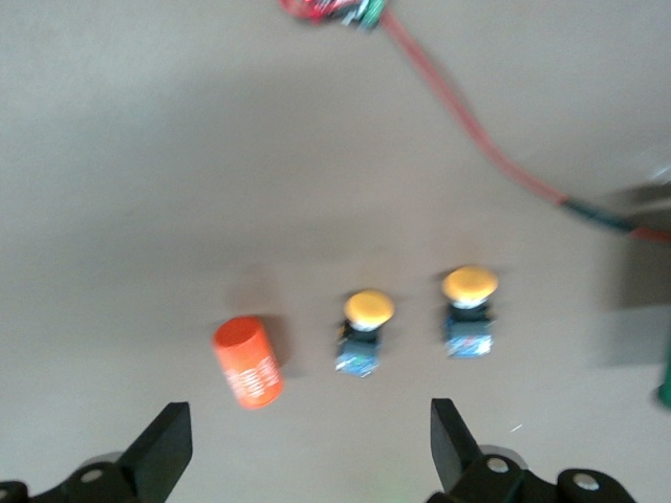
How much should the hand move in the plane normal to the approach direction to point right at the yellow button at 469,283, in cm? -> Getting the TCP in line with the yellow button at 469,283 takes 11.7 cm to the right and 2.5 cm up.
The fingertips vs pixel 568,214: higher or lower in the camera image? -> The fingertips are lower in the camera image.
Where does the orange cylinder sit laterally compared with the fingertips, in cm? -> The TCP must translate sideways to align with the orange cylinder, by 7.7 cm to the left.
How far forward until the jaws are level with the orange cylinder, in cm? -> To be level with the orange cylinder, the gripper must still advance 19.8 cm.
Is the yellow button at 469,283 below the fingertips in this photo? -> No.
